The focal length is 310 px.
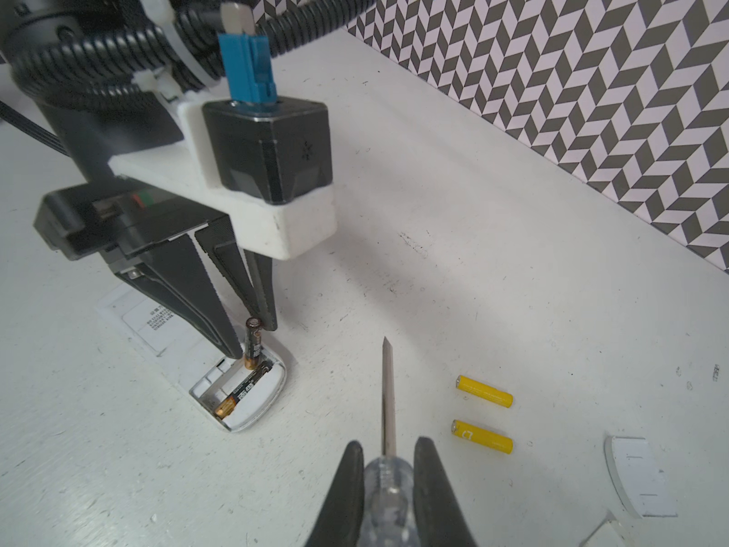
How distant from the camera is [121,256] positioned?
13.9 centimetres

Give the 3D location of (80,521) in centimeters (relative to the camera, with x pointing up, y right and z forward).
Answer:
(-13.0, -15.9, 17.2)

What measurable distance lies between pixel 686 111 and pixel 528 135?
176 mm

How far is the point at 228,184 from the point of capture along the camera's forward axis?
101 millimetres

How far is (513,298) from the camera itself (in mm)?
295

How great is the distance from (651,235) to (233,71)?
1.629ft

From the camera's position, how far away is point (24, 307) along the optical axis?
9.49 inches

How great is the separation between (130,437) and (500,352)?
0.28m

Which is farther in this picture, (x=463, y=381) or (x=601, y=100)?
(x=601, y=100)

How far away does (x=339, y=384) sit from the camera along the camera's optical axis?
0.750 ft

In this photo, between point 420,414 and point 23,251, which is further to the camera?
point 23,251

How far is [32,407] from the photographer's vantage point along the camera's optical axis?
0.666 ft

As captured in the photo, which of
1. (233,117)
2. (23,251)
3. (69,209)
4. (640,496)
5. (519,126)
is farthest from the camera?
(519,126)

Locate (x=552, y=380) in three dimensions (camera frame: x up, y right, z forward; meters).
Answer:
(-0.086, 0.160, 0.248)

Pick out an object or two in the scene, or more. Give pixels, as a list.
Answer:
- screwdriver (387,393)

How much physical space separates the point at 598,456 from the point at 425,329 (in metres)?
0.15

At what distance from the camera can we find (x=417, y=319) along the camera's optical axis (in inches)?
10.61

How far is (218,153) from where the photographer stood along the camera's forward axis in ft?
0.33
